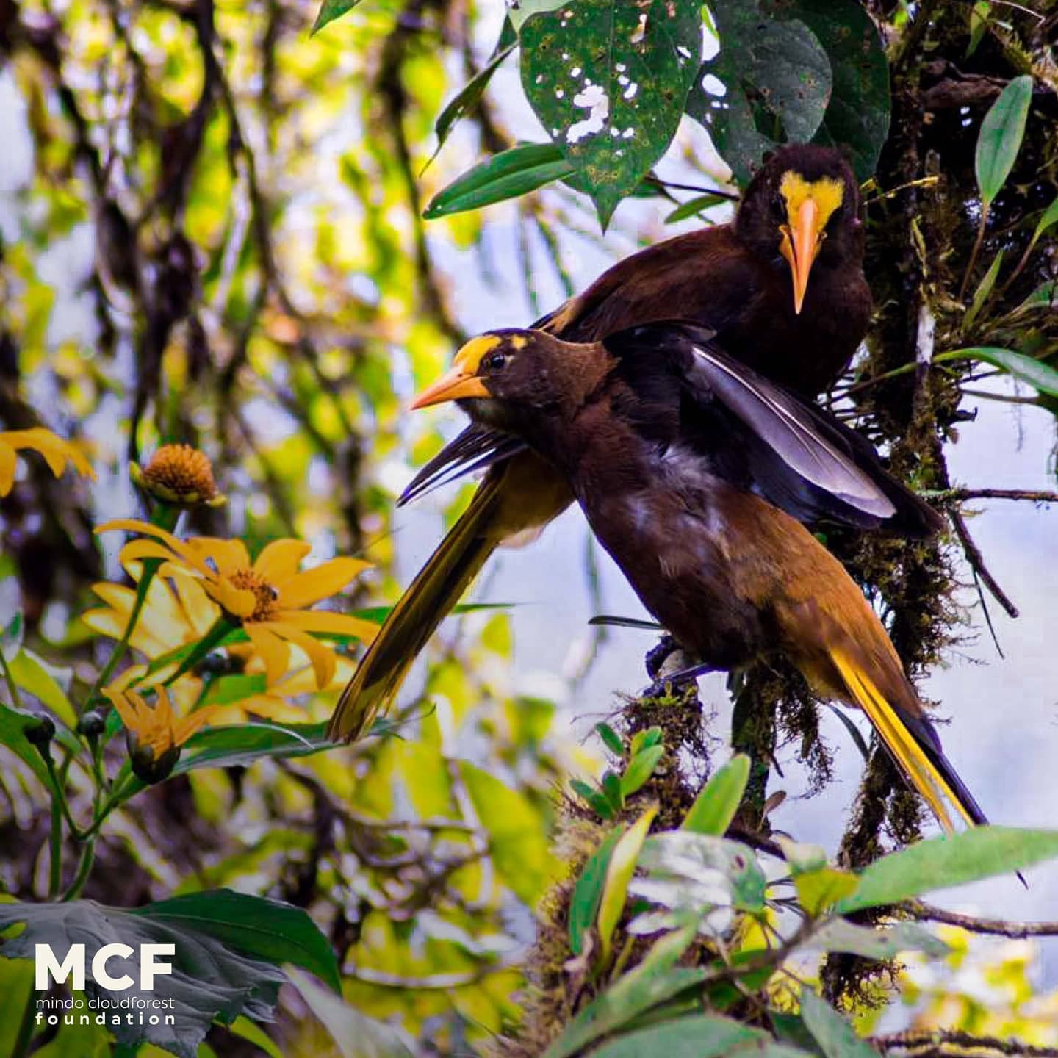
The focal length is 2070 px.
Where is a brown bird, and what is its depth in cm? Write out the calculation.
Position in the image: (635, 293)
Opposite edges: (330, 729), (855, 187)
Apparent size = √((855 - 330)² + (729 - 187)²) = 755 px
Physical size ≈ 34.7 cm
Depth = focal length × physical size / apparent size = 2070 × 34.7 / 755 = 95.1 cm
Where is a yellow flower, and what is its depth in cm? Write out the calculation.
Position in the image: (259, 591)
Opposite edges: (109, 522), (367, 640)
Apparent size = √((367 - 109)² + (640 - 522)²) = 284 px
Physical size ≈ 12.4 cm
Depth = focal length × physical size / apparent size = 2070 × 12.4 / 284 = 90.4 cm
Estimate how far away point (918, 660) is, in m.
0.926
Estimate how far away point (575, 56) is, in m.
0.830
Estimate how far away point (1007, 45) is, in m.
0.957
